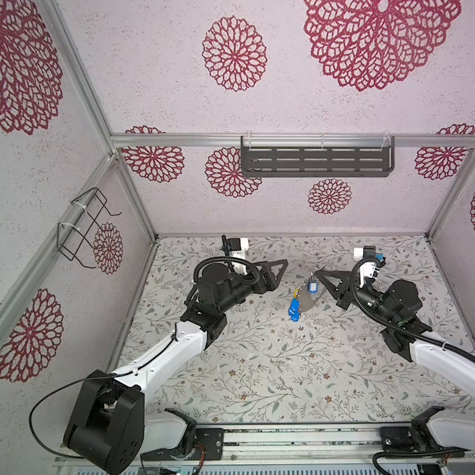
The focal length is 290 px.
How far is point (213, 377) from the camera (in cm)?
86.9
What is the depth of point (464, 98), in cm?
87.4
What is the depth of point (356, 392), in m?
0.841
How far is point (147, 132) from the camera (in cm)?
94.4
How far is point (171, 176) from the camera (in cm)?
106.6
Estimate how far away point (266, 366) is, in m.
0.890
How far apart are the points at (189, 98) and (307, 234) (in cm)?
66.1
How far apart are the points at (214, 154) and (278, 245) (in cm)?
42.1
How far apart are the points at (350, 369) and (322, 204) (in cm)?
63.1
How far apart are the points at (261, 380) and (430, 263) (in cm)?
78.3
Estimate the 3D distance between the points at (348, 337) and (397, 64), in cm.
80.0
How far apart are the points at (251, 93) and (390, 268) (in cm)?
77.1
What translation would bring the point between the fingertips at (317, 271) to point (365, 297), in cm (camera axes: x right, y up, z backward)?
10.1, -5.7, 5.6
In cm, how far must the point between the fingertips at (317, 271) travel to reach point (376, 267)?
13.8
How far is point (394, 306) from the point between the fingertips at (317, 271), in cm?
19.4
